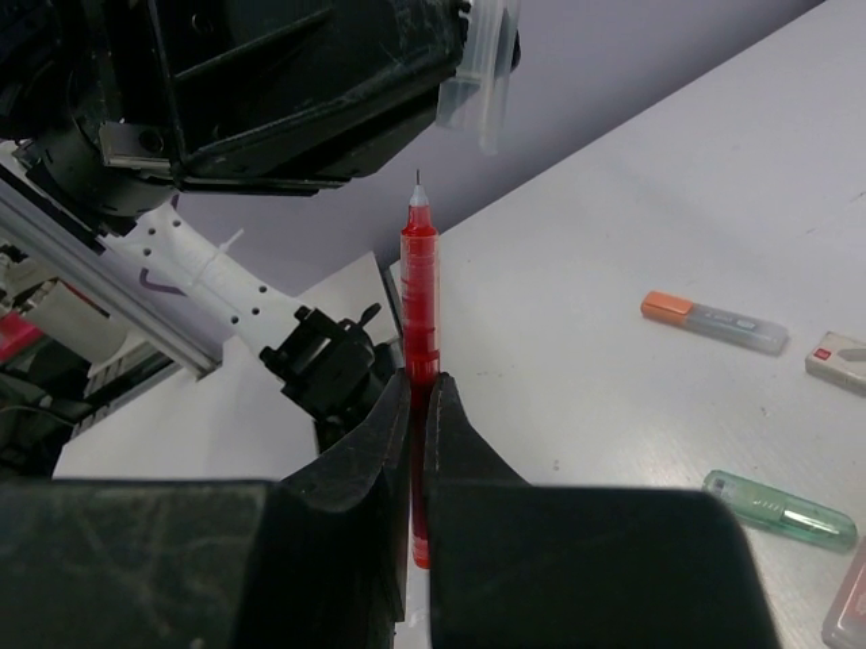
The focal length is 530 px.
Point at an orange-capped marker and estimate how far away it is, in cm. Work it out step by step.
Location: (713, 318)
Edges: (643, 302), (784, 343)
Size in pixels = sqrt((784 - 643)**2 + (343 - 302)**2) = 147 px
Physical size ~ 11.5 cm
Distance = focal length * physical size / size in pixels = 530 * 11.5 / 147 = 41.5 cm
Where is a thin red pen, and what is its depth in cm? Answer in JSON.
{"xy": [421, 299], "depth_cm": 13.3}
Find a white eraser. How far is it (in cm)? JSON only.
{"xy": [846, 363], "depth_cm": 36.6}
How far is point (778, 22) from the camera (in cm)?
71.9
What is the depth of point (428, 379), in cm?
14.0
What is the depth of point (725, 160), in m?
0.566
